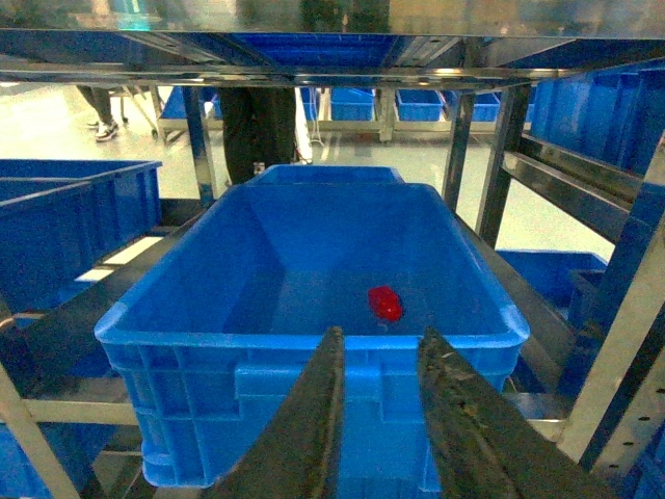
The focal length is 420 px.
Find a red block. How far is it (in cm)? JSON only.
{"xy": [386, 301], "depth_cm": 60.6}
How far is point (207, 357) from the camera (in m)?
0.30
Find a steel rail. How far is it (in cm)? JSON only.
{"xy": [562, 182], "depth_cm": 75.8}
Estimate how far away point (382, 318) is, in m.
0.61
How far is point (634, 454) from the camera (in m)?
0.54
